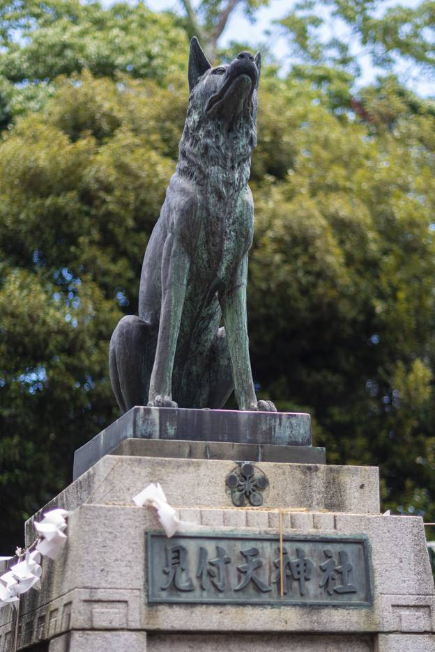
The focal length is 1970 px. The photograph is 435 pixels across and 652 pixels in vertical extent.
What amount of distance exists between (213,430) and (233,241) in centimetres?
141

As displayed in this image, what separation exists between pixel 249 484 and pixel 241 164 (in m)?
2.18

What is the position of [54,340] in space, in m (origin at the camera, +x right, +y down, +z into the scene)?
(-2.05, 0.18, 24.73)

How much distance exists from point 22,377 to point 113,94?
6.53m

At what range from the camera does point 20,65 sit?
33.4 meters

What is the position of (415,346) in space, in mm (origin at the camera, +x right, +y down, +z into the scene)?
(3008, 313, 30016)

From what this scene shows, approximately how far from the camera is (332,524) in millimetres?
10547

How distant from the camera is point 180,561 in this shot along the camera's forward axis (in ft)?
32.4

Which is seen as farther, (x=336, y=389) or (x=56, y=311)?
(x=336, y=389)

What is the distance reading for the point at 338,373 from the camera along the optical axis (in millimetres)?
30219

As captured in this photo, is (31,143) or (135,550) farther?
(31,143)

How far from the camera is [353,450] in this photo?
93.0 feet

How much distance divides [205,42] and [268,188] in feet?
41.8

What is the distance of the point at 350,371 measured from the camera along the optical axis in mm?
30266

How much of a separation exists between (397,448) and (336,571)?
1873cm

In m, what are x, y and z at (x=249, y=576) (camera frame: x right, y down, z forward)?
(0.16, 1.28, 10.04)

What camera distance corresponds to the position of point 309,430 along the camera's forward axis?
37.2ft

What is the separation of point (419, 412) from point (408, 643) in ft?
61.9

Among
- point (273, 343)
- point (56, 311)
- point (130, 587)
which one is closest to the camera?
point (130, 587)

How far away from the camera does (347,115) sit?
3797 cm

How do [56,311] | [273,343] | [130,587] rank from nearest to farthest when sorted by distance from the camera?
[130,587]
[56,311]
[273,343]

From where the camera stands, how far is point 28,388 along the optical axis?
2523cm
